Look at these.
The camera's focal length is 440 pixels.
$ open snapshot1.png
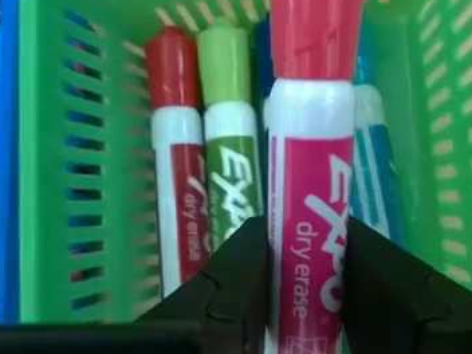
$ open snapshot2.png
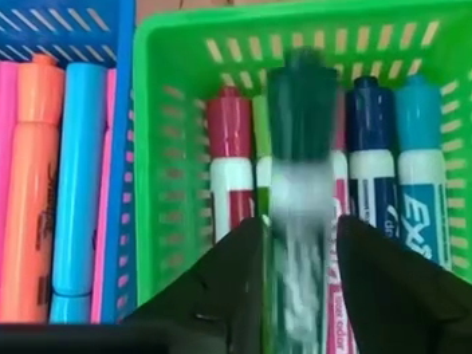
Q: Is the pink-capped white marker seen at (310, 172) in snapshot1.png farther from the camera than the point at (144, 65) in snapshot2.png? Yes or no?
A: No.
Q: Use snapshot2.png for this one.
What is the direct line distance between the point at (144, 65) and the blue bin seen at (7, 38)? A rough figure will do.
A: 0.08 m.
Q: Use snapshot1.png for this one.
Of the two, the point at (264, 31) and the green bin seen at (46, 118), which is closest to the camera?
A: The green bin seen at (46, 118).
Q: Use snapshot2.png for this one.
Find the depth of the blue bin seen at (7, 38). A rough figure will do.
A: 0.17 m.
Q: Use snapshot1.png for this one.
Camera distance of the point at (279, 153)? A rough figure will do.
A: 0.08 m.
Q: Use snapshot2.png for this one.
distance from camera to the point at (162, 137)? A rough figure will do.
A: 0.14 m.
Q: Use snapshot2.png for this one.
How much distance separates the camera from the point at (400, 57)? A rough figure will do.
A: 0.15 m.
